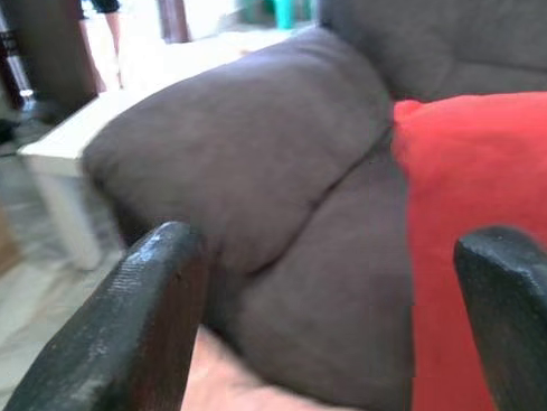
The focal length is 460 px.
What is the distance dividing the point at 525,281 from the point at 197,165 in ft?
1.531

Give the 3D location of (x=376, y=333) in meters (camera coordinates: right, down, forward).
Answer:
(0.113, 0.139, 0.486)

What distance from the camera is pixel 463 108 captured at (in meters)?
0.302

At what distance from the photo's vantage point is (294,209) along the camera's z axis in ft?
1.869

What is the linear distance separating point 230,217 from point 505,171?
12.19 inches

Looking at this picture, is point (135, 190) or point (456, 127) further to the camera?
point (135, 190)

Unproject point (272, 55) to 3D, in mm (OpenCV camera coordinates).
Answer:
(0, -252, 771)

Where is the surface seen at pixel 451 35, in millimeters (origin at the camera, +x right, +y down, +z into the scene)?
(318, -304, 795)

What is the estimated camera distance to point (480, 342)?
87 millimetres

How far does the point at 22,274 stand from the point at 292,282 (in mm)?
865

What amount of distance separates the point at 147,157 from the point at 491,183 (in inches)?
14.74

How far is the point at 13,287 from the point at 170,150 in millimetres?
800

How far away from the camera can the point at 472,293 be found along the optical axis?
9.1cm

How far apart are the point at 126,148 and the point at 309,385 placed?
355 millimetres

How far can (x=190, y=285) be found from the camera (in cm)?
8.8

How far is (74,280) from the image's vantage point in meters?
1.110

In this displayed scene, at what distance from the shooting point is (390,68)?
0.847 meters

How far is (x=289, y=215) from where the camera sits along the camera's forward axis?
0.561 metres

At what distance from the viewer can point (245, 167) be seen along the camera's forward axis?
0.537m

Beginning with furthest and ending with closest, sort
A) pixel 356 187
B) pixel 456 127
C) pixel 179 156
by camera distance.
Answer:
pixel 356 187, pixel 179 156, pixel 456 127

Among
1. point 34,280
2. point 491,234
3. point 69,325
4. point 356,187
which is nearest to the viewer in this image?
point 69,325

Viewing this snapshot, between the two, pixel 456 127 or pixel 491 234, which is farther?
pixel 456 127

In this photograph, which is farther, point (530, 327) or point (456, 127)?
point (456, 127)
